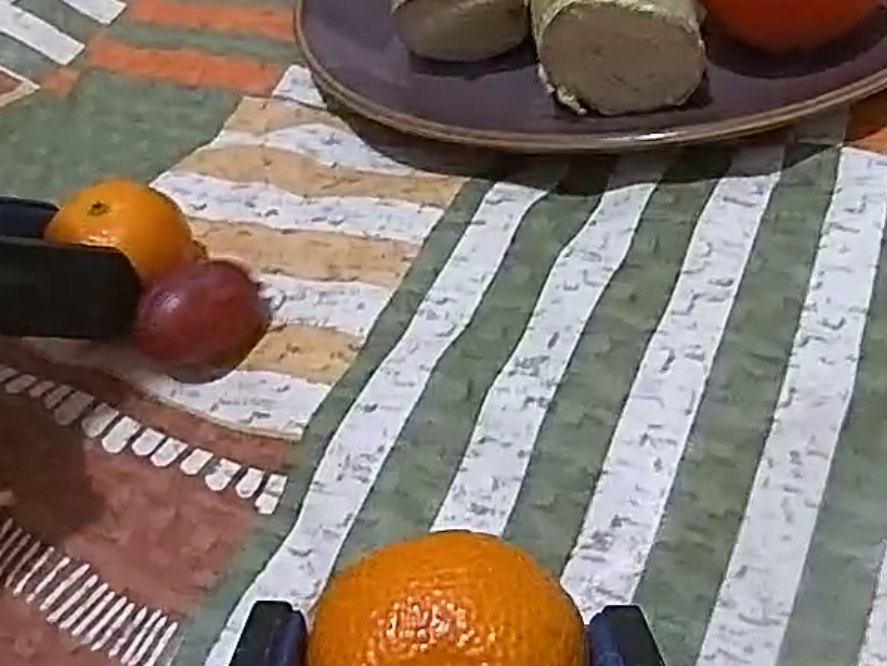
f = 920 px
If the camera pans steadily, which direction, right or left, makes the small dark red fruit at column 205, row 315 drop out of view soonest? Right
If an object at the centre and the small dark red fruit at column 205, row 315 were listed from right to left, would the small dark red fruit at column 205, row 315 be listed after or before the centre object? After
